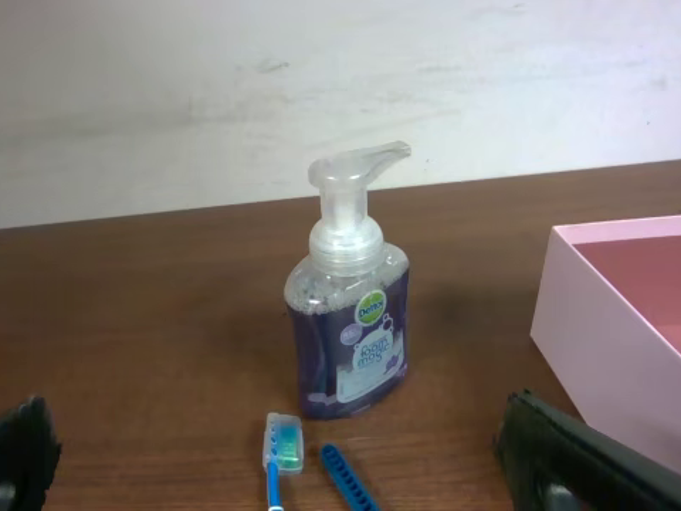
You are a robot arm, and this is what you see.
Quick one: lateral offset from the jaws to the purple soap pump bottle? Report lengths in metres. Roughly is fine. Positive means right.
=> +0.04
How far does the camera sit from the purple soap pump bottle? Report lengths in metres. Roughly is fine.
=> 0.25
